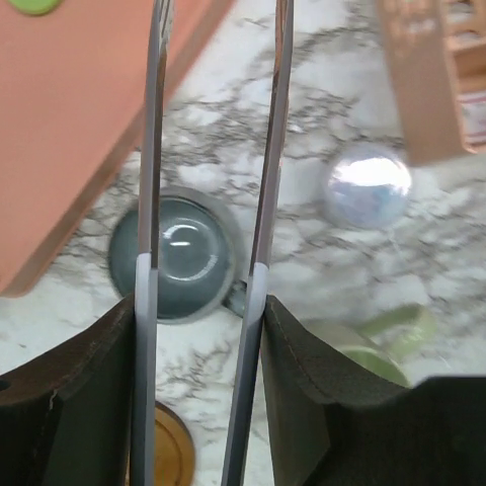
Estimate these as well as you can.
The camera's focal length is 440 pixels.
How far is the fingertip position from the brown coaster at (175, 446)?
A. 47.8 centimetres
B. 25.6 centimetres
Answer: B
Estimate how much forward motion is left before the fingertips come level with the pale green mug.
A. 5.7 centimetres
B. 8.4 centimetres
Answer: A
Camera view: the pale green mug left or right of the gripper?
A. left
B. right
Answer: B
